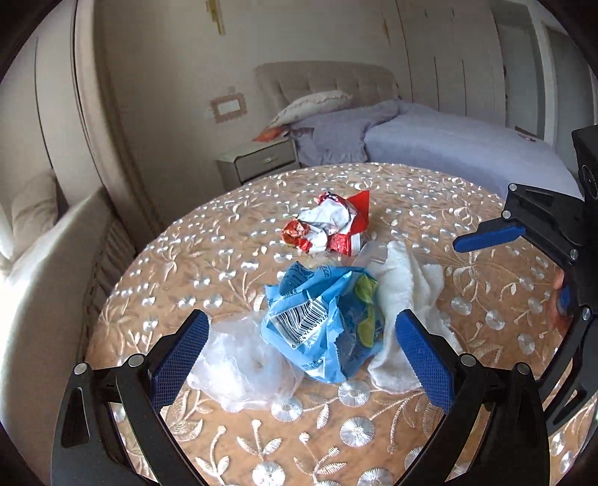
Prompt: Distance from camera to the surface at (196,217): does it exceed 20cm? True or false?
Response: true

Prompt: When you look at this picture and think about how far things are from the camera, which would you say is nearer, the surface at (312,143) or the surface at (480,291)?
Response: surface at (480,291)

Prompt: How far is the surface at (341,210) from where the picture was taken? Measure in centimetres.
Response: 23.9

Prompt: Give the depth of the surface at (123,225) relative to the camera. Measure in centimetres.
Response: 81.8

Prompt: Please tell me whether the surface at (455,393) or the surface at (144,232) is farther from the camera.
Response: surface at (144,232)

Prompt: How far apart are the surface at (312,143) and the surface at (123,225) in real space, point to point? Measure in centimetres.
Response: 119.3

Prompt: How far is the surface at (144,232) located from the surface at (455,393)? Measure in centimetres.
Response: 115.0

